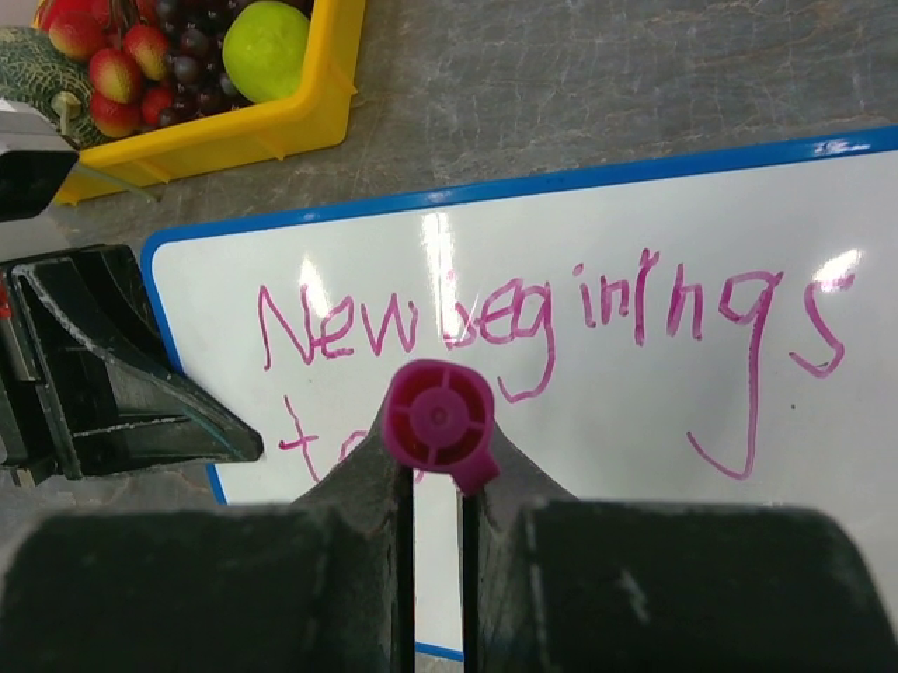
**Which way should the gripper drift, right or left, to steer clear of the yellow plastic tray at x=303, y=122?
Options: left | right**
right

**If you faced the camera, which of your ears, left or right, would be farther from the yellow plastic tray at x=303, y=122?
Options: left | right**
left

